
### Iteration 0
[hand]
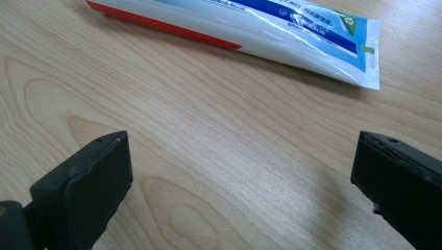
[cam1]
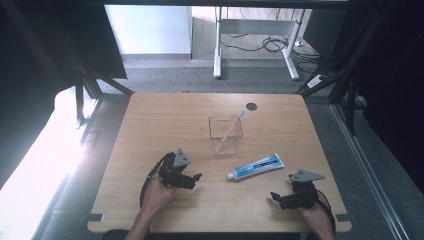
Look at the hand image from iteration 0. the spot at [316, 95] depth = 130 mm.

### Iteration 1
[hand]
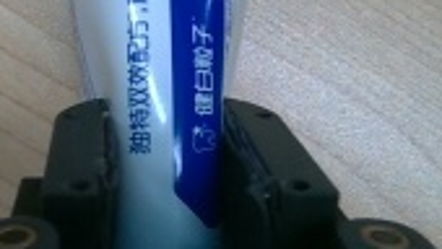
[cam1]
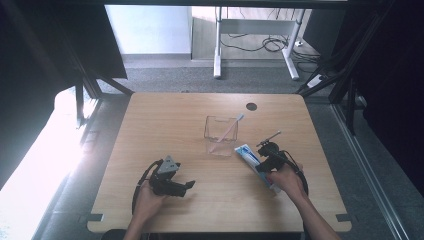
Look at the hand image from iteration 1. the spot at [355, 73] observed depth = 140 mm.
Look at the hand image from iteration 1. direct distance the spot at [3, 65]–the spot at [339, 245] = 88 mm.
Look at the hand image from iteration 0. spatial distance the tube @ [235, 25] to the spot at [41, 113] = 120 mm.
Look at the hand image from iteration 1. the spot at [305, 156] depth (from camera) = 85 mm.
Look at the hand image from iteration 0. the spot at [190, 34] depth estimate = 143 mm.
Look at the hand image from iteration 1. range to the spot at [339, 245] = 75 mm.
